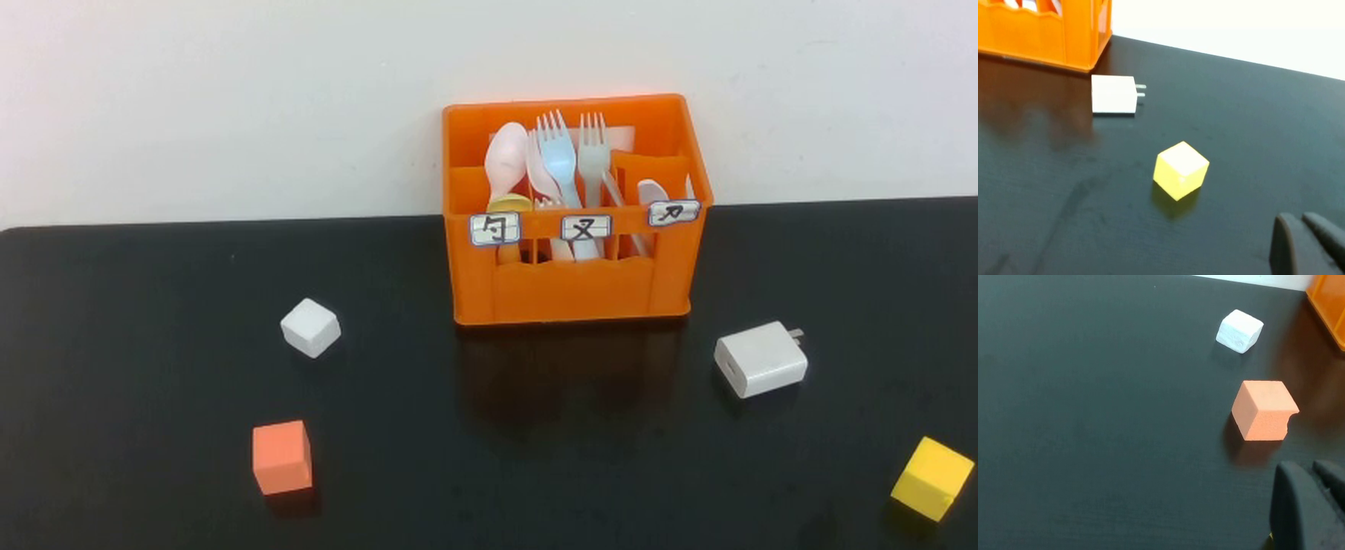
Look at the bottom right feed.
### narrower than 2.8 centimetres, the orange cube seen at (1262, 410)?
no

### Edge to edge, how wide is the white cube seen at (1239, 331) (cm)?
It's about 4.4 centimetres across.

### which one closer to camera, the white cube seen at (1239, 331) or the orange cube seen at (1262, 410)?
The orange cube is the nearer one.

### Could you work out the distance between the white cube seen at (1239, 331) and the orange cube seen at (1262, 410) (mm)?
Looks like 137 millimetres.

